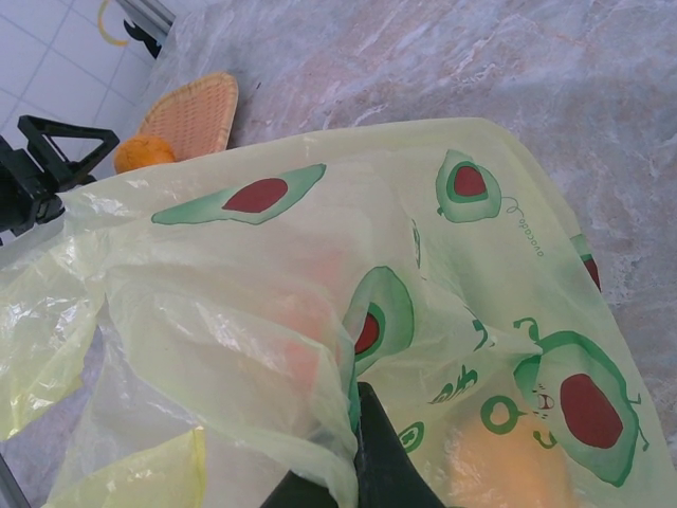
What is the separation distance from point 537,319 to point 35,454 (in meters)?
0.602

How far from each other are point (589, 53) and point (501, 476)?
26.9 cm

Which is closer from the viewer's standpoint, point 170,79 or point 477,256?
point 477,256

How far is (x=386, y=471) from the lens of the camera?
62 mm

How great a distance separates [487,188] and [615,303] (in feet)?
0.346

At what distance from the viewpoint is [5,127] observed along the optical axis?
59.8cm

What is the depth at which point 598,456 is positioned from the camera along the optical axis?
164 millimetres

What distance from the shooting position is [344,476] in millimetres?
65

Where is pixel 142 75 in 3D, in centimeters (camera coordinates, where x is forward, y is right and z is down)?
(73.5, -35.9, -32.1)

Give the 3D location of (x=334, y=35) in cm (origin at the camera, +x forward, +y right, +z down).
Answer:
(43.6, -0.8, -23.2)

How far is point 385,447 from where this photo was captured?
0.068 m

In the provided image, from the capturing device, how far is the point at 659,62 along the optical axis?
249mm

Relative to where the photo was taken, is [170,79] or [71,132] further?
[170,79]

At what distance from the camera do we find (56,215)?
37.1 cm

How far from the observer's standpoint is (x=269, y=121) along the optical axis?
1.481 feet

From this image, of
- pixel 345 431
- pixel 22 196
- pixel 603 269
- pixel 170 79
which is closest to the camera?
pixel 345 431

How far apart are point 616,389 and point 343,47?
0.386 metres

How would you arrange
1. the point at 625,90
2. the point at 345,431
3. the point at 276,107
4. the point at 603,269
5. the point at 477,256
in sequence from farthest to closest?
1. the point at 276,107
2. the point at 625,90
3. the point at 603,269
4. the point at 477,256
5. the point at 345,431

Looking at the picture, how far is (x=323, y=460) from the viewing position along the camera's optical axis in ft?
0.214

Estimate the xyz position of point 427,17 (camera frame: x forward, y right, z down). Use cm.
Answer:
(36.9, 7.7, -21.3)

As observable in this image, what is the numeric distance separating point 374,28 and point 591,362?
14.28 inches

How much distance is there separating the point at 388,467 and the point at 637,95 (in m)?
0.286

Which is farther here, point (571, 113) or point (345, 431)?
point (571, 113)
